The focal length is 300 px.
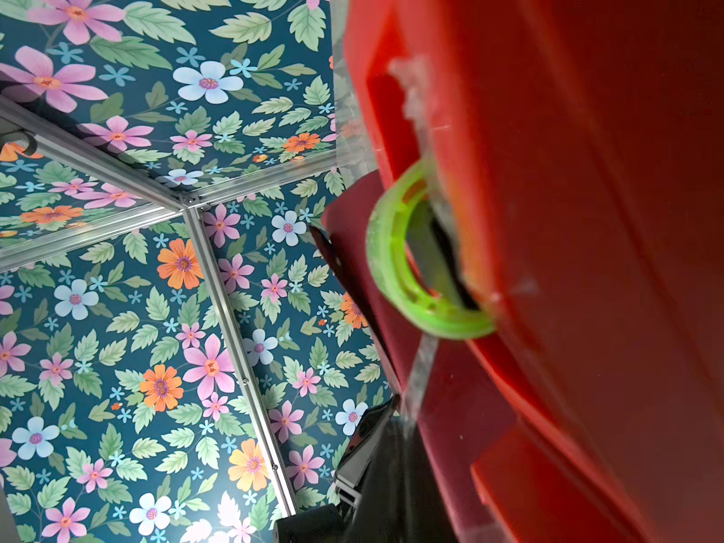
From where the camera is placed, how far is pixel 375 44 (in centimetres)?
6.1

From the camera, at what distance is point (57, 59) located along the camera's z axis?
1.210 ft

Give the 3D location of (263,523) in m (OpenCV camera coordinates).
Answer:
(-0.239, 0.590, 0.810)

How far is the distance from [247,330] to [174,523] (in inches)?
17.66

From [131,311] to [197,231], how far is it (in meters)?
0.23

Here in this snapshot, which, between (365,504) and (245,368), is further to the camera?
(245,368)

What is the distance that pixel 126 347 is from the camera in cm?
79.6

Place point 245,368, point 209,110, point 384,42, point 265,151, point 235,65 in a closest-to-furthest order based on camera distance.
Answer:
point 384,42
point 235,65
point 209,110
point 265,151
point 245,368

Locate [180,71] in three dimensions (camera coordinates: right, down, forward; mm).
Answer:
(-235, -247, 424)

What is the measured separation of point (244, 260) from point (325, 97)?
443 millimetres

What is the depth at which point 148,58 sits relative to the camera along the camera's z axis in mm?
395

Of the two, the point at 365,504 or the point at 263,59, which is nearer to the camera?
the point at 365,504

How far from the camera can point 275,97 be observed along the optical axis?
0.52 meters

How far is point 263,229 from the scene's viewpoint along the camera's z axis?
82.5 cm

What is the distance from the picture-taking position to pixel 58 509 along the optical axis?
30.81 inches

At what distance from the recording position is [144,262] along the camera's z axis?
802mm

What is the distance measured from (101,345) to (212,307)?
0.25m
